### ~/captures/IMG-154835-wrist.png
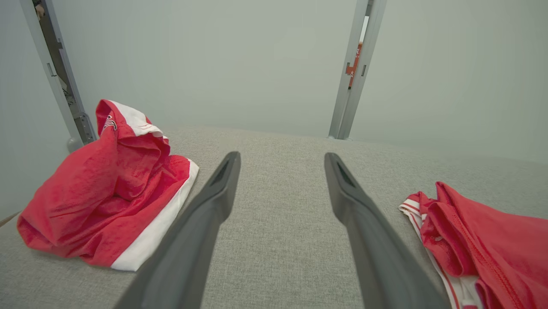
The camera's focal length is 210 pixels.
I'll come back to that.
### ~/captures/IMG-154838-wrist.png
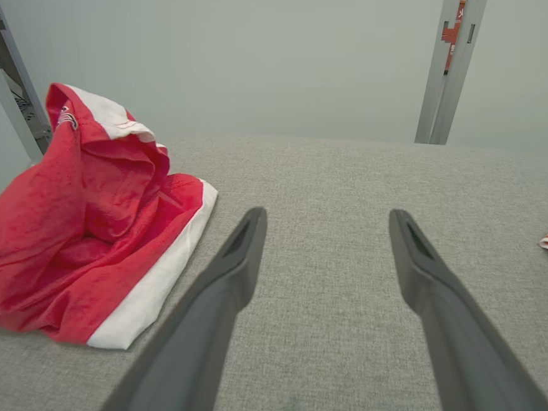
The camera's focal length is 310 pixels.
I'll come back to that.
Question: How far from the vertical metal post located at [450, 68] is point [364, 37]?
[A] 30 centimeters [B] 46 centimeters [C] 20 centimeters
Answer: C

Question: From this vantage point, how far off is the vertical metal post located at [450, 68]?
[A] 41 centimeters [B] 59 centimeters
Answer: B

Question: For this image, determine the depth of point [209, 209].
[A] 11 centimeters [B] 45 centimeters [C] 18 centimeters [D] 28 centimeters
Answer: D

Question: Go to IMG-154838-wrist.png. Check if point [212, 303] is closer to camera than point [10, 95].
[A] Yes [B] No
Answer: A

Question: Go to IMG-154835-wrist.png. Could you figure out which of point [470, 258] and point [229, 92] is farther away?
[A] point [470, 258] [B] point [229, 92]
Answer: B

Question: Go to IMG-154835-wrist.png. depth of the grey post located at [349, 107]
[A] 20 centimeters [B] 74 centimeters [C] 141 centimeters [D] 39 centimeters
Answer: B

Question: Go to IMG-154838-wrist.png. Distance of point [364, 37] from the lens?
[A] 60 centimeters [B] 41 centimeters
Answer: A

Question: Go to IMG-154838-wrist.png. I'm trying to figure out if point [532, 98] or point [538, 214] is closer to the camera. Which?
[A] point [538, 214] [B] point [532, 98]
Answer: A

